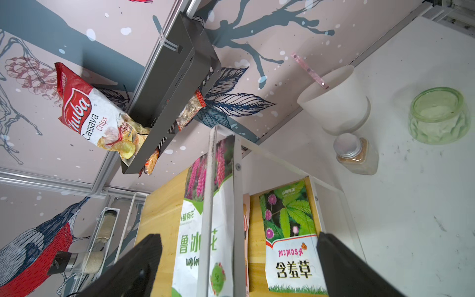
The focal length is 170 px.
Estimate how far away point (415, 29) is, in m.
0.38
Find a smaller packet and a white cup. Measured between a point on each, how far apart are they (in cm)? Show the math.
Smaller packet: pixel (195, 104), depth ≈ 33.4 cm
White cup: pixel (339, 106), depth ≈ 33.0 cm
Difference across the image ≈ 28.5 cm
Depth difference = 33.4 - 33.0 = 0.4 cm
Straight-line distance = √(difference across the image² + depth difference²) = √(28.5² + 0.4²) = 28.5 cm
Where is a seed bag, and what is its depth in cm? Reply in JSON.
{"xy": [187, 258], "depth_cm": 17.0}
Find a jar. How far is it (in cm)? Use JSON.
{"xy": [357, 155], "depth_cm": 29.8}
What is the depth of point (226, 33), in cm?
42.1
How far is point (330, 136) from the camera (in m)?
0.45
